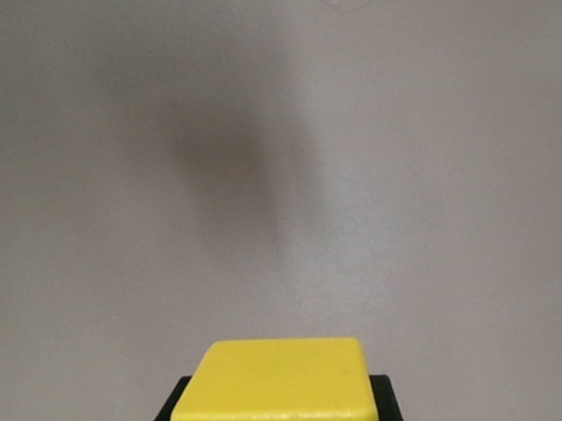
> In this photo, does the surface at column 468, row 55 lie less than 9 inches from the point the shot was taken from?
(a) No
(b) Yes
a
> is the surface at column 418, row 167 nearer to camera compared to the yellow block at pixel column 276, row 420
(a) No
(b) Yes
a
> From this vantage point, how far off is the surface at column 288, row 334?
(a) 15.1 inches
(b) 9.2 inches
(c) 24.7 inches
a
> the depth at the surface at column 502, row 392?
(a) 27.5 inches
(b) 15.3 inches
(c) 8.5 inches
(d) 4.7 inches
b
